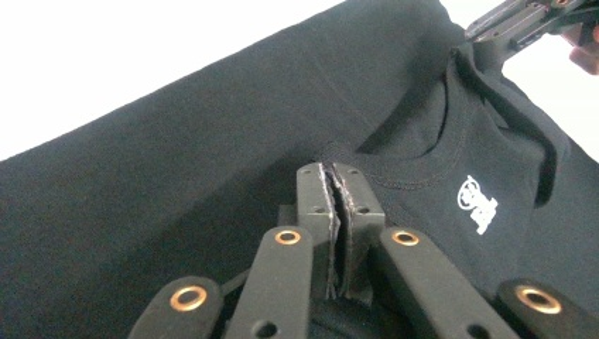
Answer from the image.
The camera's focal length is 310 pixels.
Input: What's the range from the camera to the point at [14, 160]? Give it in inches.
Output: roughly 4.0 inches
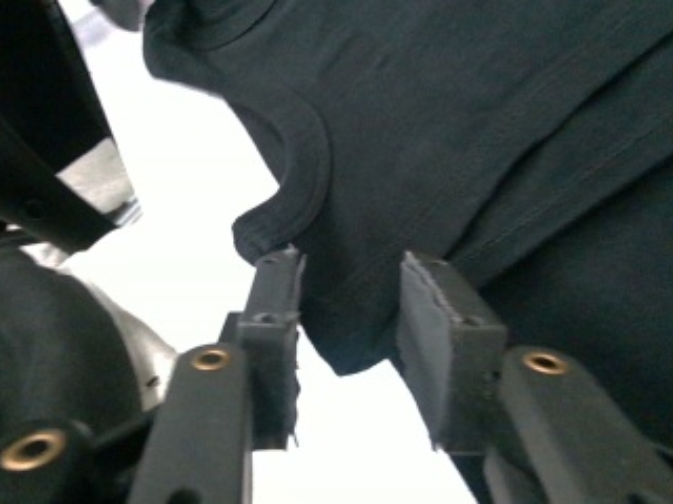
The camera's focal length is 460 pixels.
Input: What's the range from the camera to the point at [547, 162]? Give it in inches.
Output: roughly 5.4 inches
